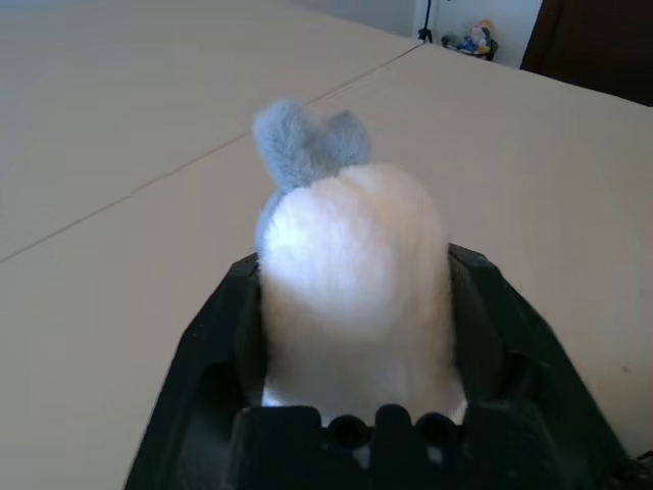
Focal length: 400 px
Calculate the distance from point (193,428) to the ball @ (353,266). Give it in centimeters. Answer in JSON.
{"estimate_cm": 5}
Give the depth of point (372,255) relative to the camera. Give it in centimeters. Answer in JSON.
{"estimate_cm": 10}
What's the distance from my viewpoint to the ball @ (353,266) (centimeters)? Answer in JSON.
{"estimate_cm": 10}
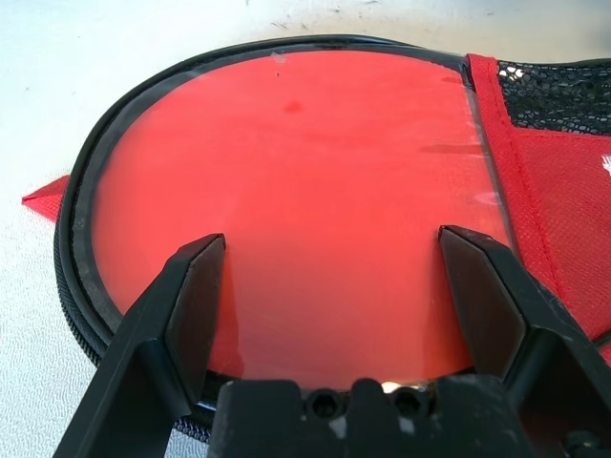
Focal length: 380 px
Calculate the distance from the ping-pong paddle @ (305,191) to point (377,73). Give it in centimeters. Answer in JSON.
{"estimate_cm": 7}
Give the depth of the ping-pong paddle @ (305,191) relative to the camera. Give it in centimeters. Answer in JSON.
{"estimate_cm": 14}
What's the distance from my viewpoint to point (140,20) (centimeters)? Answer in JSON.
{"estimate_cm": 22}
